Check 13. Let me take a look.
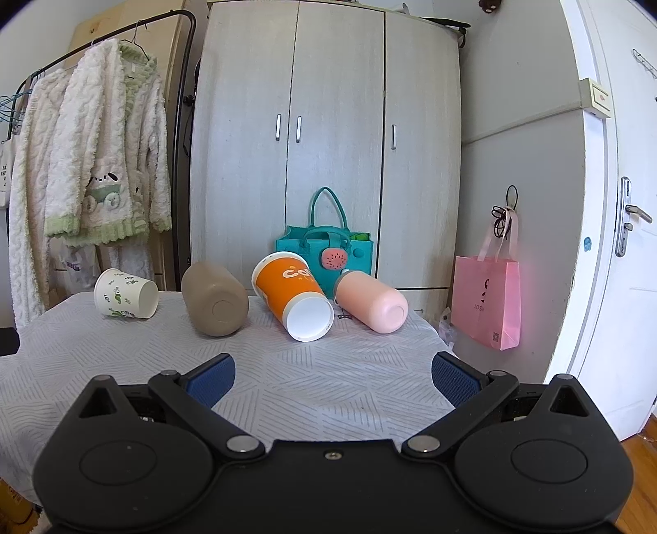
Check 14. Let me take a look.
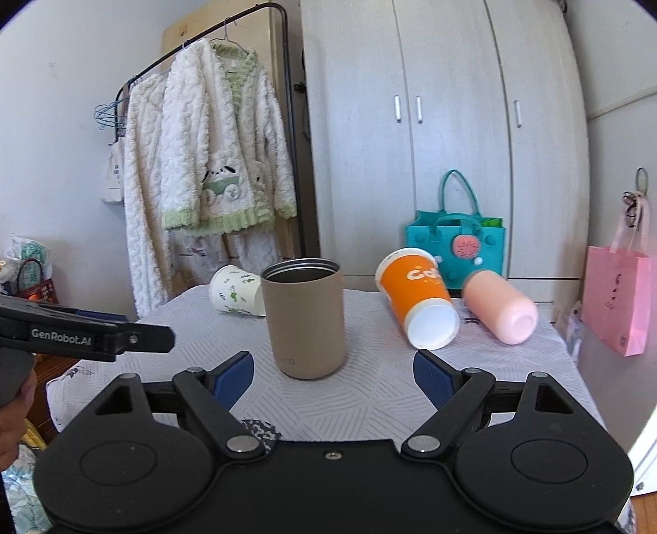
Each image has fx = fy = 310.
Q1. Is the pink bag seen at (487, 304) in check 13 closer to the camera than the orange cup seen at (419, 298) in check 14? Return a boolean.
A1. false

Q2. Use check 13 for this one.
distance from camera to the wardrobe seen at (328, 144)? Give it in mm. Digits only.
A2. 1021

